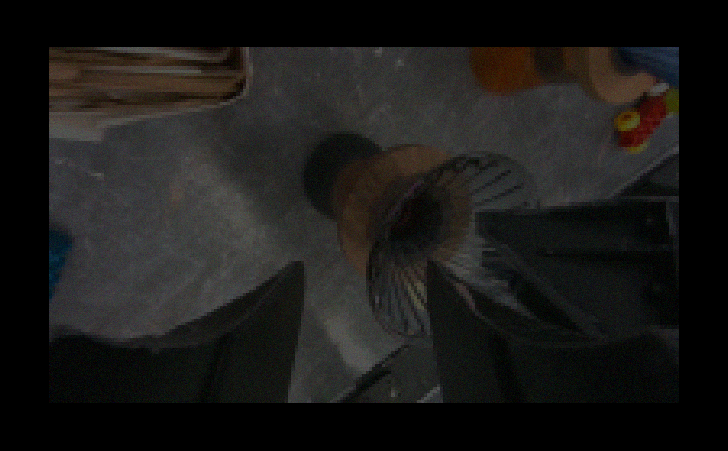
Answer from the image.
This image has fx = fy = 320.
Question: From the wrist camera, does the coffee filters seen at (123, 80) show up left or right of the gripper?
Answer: Left

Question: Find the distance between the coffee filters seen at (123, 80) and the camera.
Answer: Around 15.3 cm

